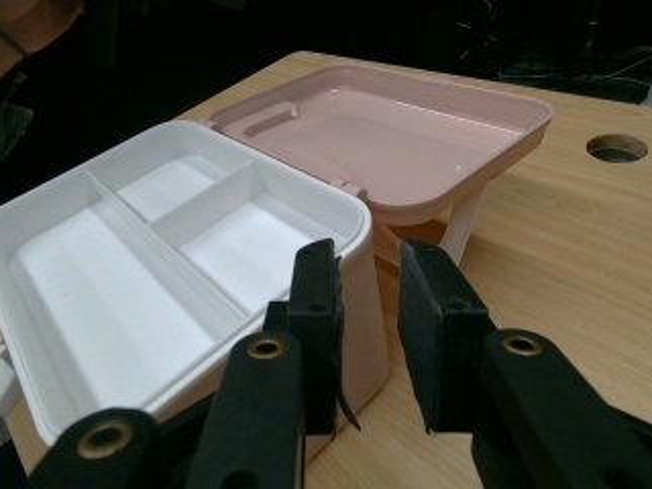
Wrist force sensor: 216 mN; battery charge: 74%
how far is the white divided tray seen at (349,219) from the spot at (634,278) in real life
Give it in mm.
~224mm
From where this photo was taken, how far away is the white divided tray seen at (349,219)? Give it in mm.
~220mm
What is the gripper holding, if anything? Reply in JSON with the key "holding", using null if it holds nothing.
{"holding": null}
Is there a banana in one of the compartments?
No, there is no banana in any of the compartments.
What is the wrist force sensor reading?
The wrist force sensor reads 216 mN.
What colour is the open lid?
The open lid is pink.
